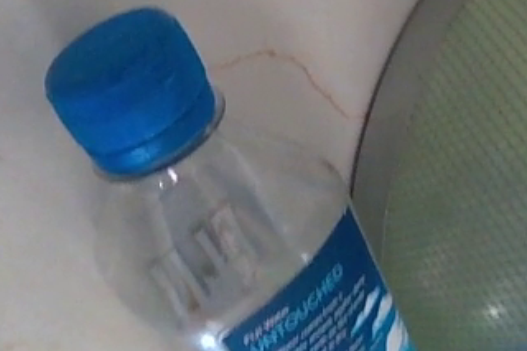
Width of the blue cap please.
Answer: 29 millimeters
Find the distance between the blue cap and the camera.
Answer: Close to 121 millimeters.
Give me the range from the camera to the bottle seen at <229, 236>.
Answer: Close to 134 millimeters.
